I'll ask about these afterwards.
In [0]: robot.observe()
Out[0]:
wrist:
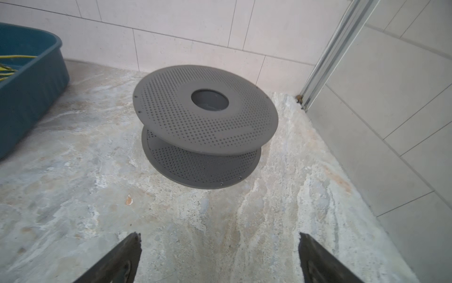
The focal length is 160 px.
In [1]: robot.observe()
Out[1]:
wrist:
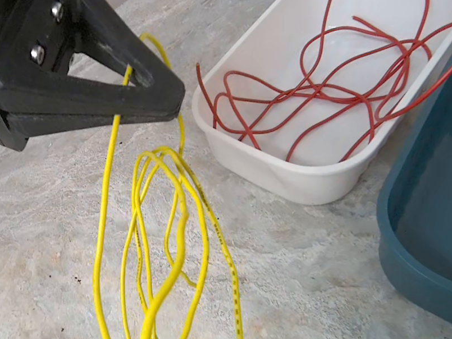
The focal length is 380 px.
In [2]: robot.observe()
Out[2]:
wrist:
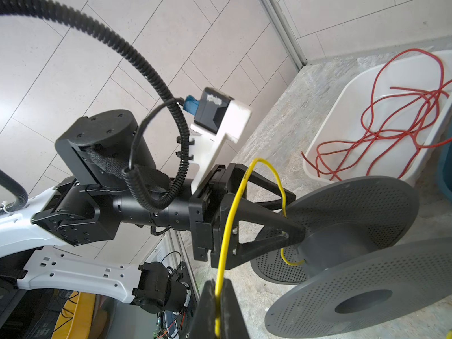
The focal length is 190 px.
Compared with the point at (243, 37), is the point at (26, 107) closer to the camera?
Yep.

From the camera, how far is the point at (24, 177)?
Approximately 525mm.

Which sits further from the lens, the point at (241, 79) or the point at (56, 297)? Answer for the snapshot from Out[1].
The point at (241, 79).

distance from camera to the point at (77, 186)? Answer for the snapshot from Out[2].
Approximately 208mm.

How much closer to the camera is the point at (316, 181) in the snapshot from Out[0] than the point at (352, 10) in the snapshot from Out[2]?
246mm.

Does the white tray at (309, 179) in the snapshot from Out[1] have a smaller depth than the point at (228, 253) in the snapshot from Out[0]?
Nope.

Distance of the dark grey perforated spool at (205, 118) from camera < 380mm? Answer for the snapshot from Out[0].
Yep.

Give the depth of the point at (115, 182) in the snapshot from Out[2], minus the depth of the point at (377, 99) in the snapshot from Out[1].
-236mm.

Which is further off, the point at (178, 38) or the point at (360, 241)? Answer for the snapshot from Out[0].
The point at (178, 38).

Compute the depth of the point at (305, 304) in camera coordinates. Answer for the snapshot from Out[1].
Approximately 310mm.

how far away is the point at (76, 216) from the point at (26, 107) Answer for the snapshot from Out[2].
Approximately 513mm.

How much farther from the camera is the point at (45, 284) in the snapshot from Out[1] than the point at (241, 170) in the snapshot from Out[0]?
100mm.

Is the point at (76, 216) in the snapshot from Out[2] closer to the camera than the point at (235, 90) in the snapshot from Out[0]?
Yep.

